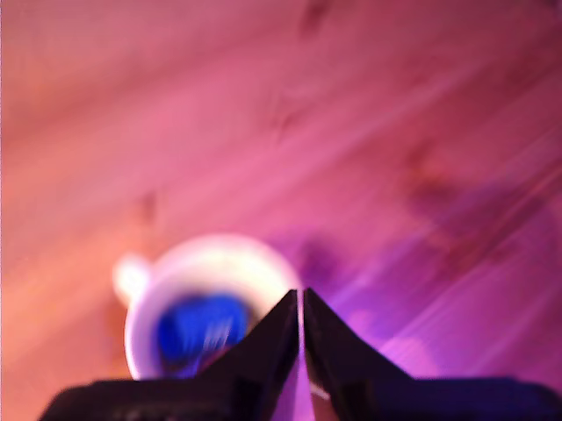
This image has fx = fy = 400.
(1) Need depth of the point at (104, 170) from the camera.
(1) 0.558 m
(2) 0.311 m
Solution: 2
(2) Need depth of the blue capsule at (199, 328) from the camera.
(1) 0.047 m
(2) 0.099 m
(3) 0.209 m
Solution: 3
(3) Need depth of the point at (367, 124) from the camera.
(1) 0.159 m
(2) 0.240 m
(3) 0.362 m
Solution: 3
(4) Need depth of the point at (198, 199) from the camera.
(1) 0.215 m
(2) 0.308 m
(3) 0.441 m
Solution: 2
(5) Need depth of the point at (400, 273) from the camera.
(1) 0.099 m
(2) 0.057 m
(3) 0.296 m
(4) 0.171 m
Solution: 3
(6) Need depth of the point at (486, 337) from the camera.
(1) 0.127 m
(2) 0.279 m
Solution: 2
